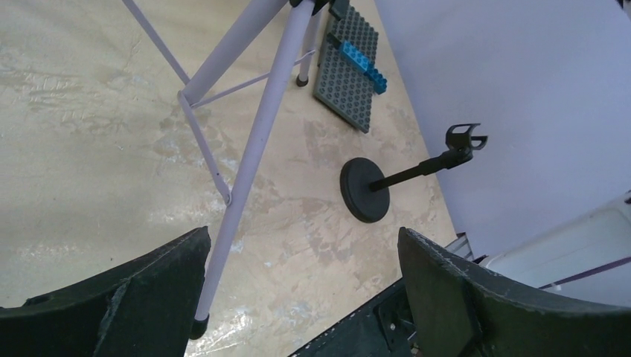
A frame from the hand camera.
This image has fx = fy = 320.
From where the camera sits, does point [81, 99] lie nearer than point [280, 16]?
Yes
Find the depth of point [205, 71].
Close to 28.5 cm.
How far away from the viewer does point [97, 166] sit?
About 29.7 cm from the camera.
Could you estimate how far point [128, 88] is from the camera?
33.6 cm from the camera.
depth from camera for point [24, 227]
Close to 25.2 cm.
